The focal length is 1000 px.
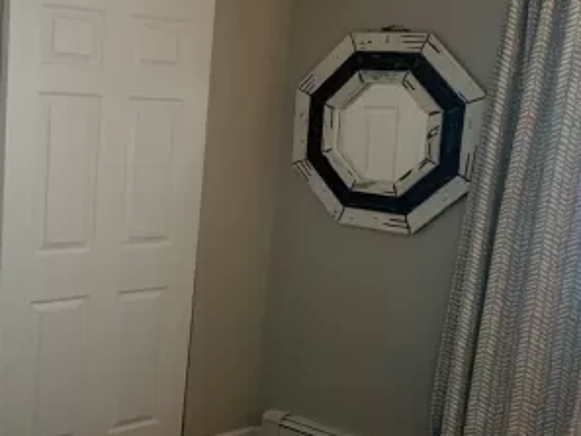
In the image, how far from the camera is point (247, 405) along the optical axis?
4.21 metres

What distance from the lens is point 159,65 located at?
361 centimetres

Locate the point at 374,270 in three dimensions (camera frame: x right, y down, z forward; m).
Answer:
(0.32, 0.20, 3.77)

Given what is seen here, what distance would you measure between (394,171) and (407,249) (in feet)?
0.96

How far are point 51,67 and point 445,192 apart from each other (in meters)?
1.38

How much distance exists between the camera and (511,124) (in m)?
3.22

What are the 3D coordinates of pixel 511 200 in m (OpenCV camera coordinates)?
(0.71, -0.06, 3.17)

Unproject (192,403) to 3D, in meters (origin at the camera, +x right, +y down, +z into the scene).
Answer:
(-0.39, 0.74, 4.00)

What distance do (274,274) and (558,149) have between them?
1466mm

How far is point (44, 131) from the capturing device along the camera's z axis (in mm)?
3367

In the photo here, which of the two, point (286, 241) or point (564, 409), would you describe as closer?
point (564, 409)

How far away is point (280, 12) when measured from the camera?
3.98 meters

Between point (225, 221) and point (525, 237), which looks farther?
point (225, 221)

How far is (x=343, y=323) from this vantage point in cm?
390

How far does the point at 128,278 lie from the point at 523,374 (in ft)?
4.81

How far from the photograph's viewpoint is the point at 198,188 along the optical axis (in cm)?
382

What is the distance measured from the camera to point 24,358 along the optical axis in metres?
3.45

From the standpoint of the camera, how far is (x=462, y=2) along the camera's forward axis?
136 inches

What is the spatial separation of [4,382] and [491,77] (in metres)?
1.93

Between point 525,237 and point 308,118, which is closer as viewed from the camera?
point 525,237

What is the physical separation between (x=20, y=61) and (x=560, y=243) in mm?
1800
